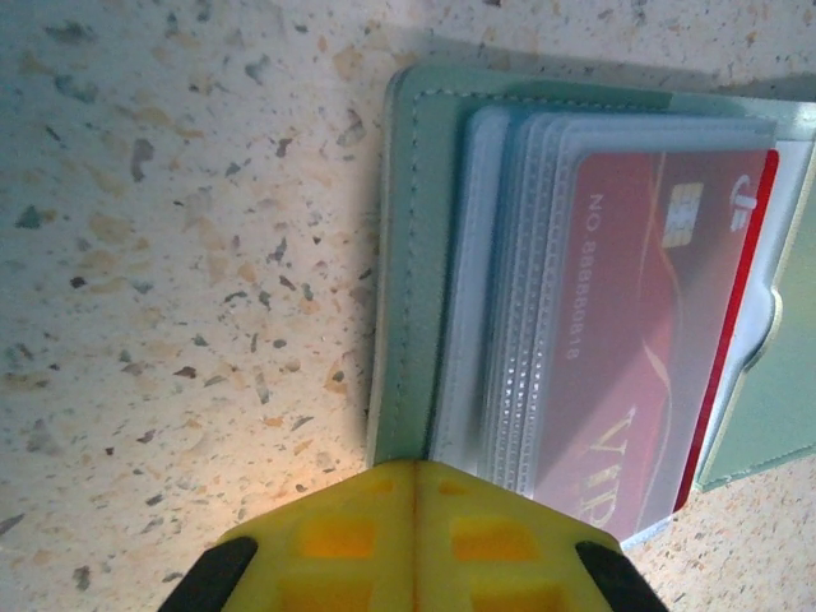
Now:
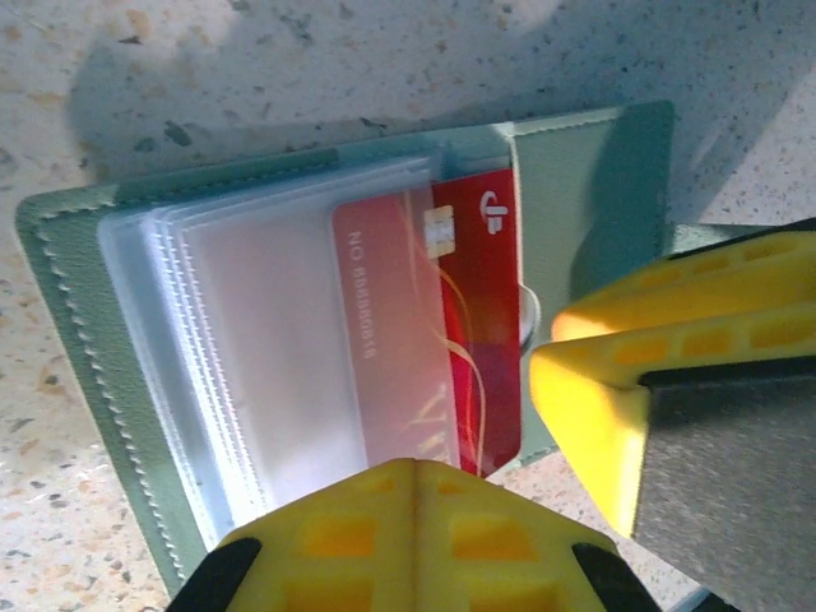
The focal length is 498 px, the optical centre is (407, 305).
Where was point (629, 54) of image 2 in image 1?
out of view
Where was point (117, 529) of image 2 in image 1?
hidden
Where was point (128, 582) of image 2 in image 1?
hidden
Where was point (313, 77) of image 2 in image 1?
[635, 62]
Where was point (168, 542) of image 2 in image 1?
hidden
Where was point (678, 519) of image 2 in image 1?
out of view
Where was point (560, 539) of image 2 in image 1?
on the gripper
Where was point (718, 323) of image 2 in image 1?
out of view
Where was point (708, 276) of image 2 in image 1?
out of view
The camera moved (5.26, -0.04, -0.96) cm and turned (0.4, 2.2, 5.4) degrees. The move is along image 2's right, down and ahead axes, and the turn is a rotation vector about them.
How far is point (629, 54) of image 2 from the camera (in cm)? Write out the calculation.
In image 1: out of view, so can't triangulate
Depth by eye ≈ 14.2 cm
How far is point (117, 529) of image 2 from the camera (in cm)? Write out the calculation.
In image 1: hidden, so can't triangulate
Depth by eye ≈ 10.5 cm
